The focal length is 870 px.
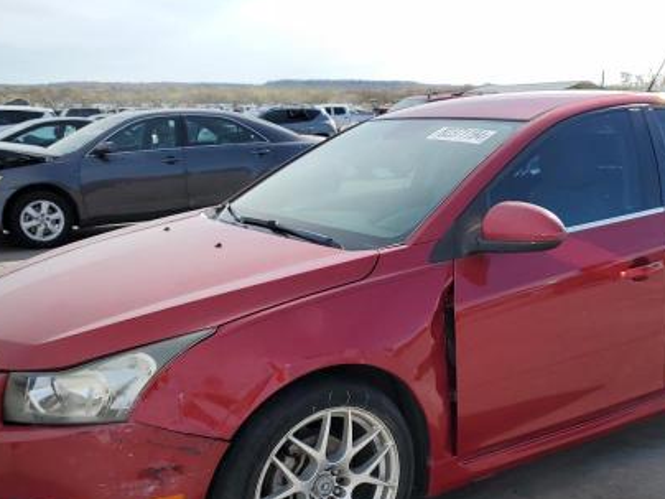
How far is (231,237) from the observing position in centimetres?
346

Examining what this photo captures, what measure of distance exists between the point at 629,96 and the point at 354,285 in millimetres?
1715

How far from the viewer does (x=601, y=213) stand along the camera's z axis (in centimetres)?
339

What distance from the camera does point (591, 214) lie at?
3.37 m

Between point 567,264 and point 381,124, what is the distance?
1.40 metres

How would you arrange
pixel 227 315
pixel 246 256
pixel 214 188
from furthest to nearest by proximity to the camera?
pixel 214 188 → pixel 246 256 → pixel 227 315

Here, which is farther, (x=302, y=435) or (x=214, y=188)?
(x=214, y=188)

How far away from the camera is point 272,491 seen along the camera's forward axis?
2747 millimetres

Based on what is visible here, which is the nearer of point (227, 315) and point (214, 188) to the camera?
point (227, 315)

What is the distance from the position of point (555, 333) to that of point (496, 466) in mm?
539

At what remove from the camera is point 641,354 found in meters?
3.42

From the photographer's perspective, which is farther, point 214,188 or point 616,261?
point 214,188

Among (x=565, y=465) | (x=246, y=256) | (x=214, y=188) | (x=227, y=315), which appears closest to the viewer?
(x=227, y=315)

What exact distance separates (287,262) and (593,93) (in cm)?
173

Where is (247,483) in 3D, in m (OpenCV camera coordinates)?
(-0.26, 0.71, 2.62)

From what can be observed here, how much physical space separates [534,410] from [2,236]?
9407 millimetres

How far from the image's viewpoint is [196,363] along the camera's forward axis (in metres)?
2.56

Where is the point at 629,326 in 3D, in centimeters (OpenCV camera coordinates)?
(118, 31, 336)

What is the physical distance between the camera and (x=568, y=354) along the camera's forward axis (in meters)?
3.21

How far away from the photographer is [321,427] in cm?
278

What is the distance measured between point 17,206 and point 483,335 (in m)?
8.08

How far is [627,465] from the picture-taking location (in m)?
3.67

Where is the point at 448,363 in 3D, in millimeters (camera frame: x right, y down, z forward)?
(400, 391, 2949)
